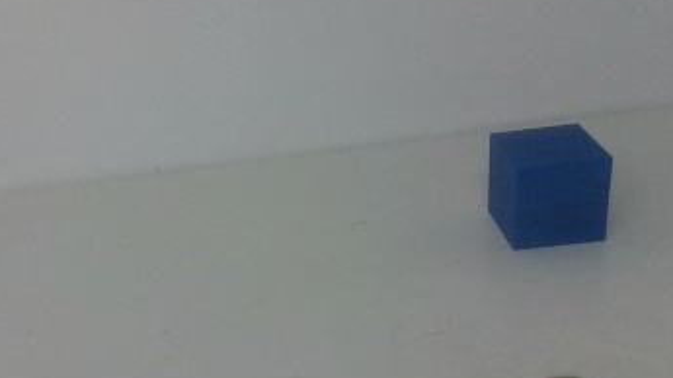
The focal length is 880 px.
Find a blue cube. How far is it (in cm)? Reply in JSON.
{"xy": [551, 162], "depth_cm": 47.1}
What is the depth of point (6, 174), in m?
0.661
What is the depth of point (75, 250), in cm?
57.3
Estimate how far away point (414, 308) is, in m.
0.462
